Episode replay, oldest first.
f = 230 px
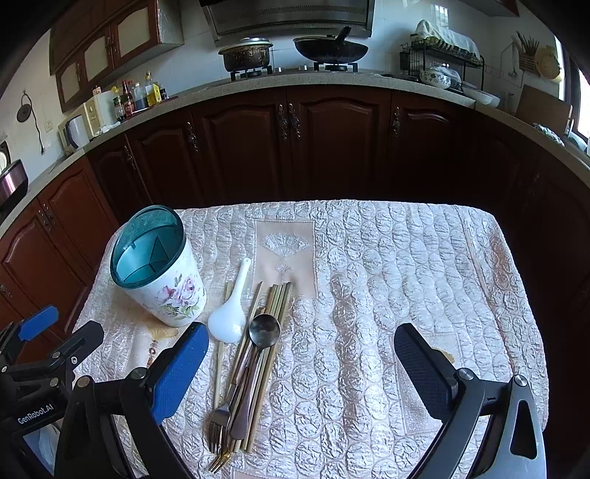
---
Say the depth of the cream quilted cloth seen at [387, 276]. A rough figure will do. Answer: 33 cm
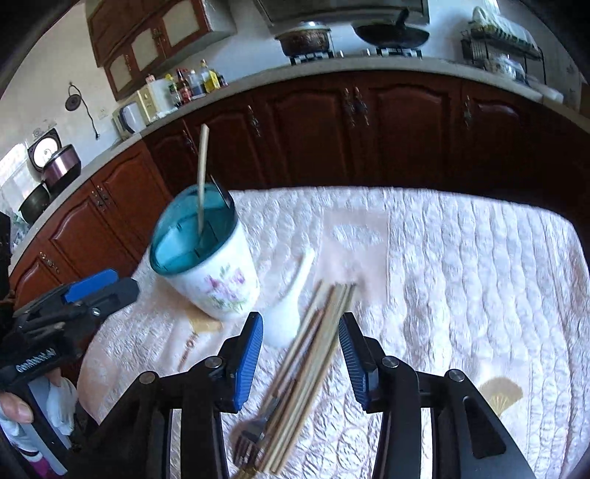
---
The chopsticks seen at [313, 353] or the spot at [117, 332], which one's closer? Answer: the chopsticks seen at [313, 353]
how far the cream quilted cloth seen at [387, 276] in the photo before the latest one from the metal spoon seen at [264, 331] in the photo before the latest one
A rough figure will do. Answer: 20 cm
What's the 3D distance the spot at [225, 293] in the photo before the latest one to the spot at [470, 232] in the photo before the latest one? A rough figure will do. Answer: 44 cm
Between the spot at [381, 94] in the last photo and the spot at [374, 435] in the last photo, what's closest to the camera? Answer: the spot at [374, 435] in the last photo
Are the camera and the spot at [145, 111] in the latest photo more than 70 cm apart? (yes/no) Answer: yes
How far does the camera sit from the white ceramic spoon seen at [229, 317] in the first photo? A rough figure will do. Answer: 30 cm
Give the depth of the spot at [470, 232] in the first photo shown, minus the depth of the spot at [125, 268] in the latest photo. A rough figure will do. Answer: -72 cm
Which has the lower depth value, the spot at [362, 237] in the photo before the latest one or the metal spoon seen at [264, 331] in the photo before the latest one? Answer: the metal spoon seen at [264, 331] in the photo before the latest one
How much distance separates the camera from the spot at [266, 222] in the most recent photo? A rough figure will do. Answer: 37 cm
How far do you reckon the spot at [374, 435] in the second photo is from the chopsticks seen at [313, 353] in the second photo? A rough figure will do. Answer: 11 cm
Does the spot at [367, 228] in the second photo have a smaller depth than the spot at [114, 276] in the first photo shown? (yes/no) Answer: no
